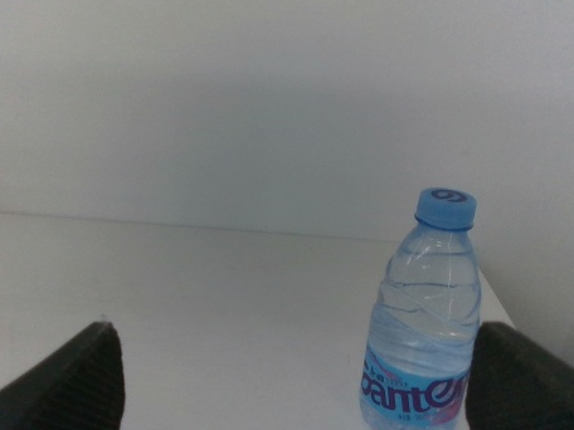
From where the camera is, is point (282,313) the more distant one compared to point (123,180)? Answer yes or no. no
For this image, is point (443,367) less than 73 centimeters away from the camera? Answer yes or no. yes
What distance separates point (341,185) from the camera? Point (341,185) appears at a camera distance of 63.4 centimeters.
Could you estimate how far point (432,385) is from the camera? Point (432,385) appears at a camera distance of 34.2 centimeters.
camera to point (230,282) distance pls The z-distance from the camera to point (230,282) is 54.5 centimeters.
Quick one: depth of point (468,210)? Along the camera's viewing axis, point (468,210) is 31.6 centimeters out.
